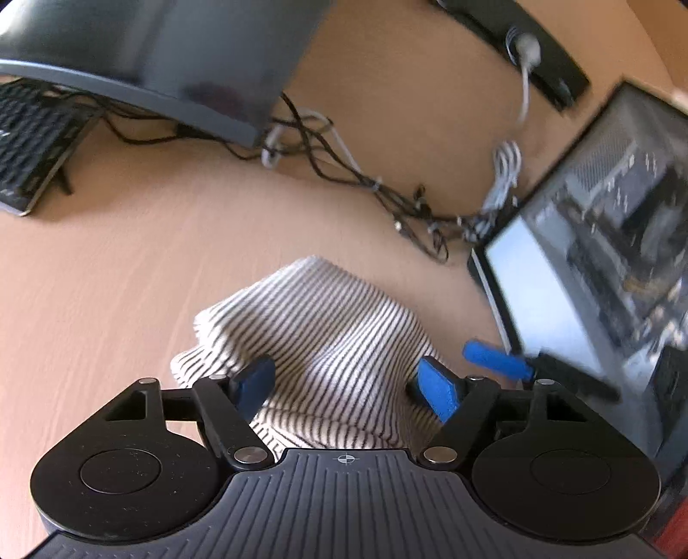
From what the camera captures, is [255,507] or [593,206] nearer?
[255,507]

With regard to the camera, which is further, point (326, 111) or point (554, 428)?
point (326, 111)

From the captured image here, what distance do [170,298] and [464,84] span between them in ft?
1.45

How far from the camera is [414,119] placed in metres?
0.41

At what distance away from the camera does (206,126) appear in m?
0.21

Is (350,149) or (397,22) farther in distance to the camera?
(350,149)

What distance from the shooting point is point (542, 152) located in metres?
0.43

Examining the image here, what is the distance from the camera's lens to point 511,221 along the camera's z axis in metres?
0.44

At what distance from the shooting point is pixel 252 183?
1.151ft

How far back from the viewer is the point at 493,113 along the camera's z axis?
394mm

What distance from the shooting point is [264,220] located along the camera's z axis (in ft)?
1.05

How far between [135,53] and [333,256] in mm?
284

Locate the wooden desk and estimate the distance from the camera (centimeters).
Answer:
[129, 267], 20.6 centimeters

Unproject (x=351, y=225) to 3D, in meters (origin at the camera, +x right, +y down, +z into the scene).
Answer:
(0.005, -0.075, 0.394)

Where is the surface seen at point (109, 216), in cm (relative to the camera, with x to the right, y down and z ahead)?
(-20.9, -6.0, 22.0)

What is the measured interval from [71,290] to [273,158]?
0.30 m

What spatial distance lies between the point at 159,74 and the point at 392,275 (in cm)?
31.8

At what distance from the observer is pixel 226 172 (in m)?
0.34

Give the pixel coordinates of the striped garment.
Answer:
(327, 344)
